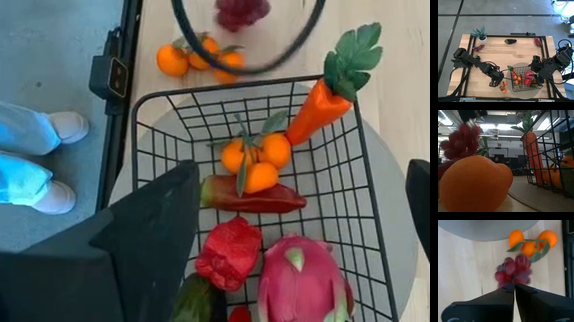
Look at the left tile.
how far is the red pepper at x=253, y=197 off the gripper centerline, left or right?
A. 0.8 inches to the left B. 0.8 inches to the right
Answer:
A
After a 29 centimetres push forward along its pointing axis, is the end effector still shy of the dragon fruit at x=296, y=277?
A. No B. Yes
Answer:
A
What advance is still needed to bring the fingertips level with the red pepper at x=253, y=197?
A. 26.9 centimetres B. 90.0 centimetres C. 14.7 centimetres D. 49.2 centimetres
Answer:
A
